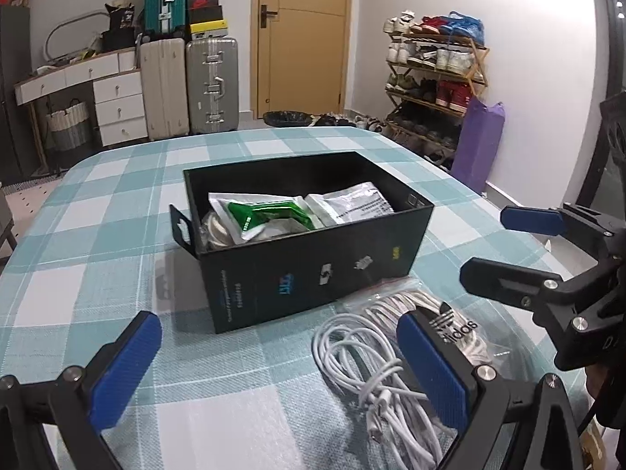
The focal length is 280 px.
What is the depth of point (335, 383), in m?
0.156
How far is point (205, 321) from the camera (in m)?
0.193
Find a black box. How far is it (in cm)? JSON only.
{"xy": [257, 281], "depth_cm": 16.7}
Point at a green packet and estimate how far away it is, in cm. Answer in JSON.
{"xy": [249, 217], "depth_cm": 19.1}
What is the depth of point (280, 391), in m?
0.151
